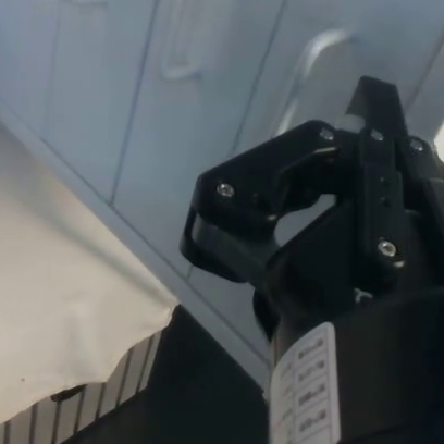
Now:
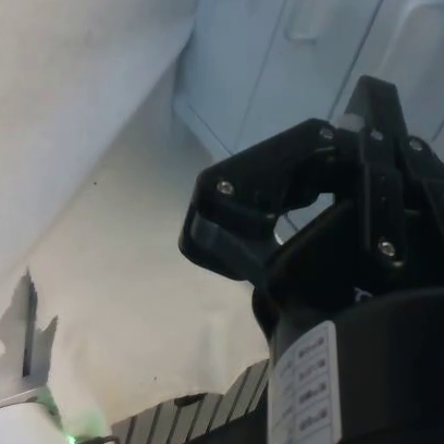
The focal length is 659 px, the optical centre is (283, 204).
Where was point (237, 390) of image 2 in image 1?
[122, 372]
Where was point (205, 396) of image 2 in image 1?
[85, 387]
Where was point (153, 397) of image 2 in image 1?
[25, 399]
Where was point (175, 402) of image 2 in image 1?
[52, 398]
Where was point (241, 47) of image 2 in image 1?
[29, 14]
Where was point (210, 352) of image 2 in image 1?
[81, 342]
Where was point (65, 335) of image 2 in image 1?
out of view
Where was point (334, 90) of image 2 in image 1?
[134, 60]
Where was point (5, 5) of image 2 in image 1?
out of view
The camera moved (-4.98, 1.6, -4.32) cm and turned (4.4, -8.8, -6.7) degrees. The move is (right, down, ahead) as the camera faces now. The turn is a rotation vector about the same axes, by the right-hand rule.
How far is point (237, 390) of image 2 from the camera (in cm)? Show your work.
Same point in image 1: (122, 372)
Lens distortion: small
With the camera's turn undone = (122, 372) rotated by (-4.4, 8.8, 6.7) degrees = (203, 407)
Parallax in x = 203 − 237 = -34 px
Pixels from centre = 203 − 283 = -80 px
Depth = (focal length × move right − pixels from centre × move ahead) / parallax = (659 × (-4.98) − (-80) × (-4.32)) / (-34) = (-3281.82 − 345.6) / (-34) = -3627.42 / (-34) = 106.7 cm
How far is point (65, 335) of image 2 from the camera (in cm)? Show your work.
Same point in image 1: out of view, so can't triangulate
Estimated depth ≈ 69.9 cm
